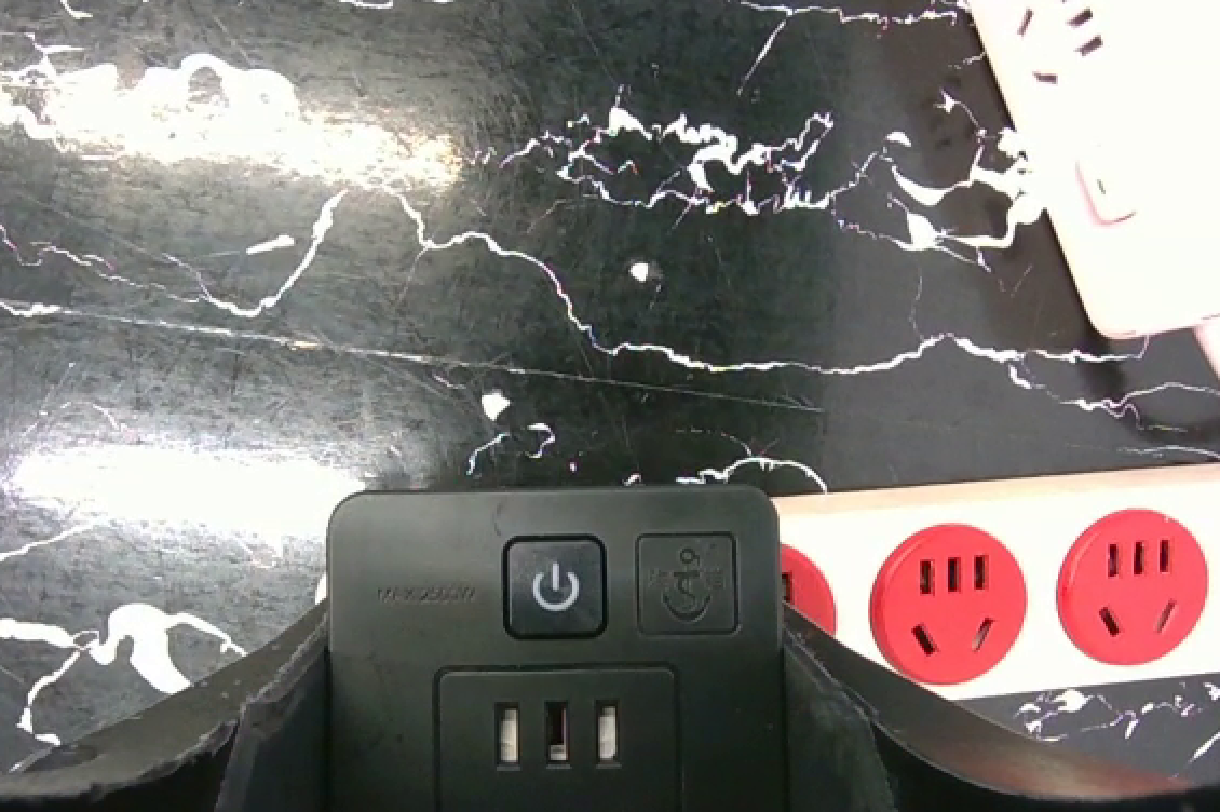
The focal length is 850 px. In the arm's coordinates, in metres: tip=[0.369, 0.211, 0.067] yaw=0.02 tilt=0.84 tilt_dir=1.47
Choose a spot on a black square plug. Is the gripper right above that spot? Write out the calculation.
Black square plug: at (558, 713)
Going straight down, the gripper lands at: (555, 603)
Offset right in the picture ≈ -0.005 m
Offset up in the picture ≈ -0.006 m
Picture right, in the arm's axes = (cos(yaw), sin(yaw)) = (cos(0.02), sin(0.02)) = (1.000, 0.020)
Picture up, in the arm's axes = (-sin(yaw), cos(yaw)) = (-0.020, 1.000)
Move = offset right × picture right + offset up × picture up = -0.005 × (1.000, 0.020) + (-0.006) × (-0.020, 1.000) = (-0.005, -0.006) m
Target = tip + move = (0.369, 0.211) + (-0.005, -0.006) = (0.364, 0.205) m
Length of the move = √((-0.005)² + (-0.006)²) = 0.008 m
Lined up (within 0.02 m)? 0.008 < 0.02, so yes
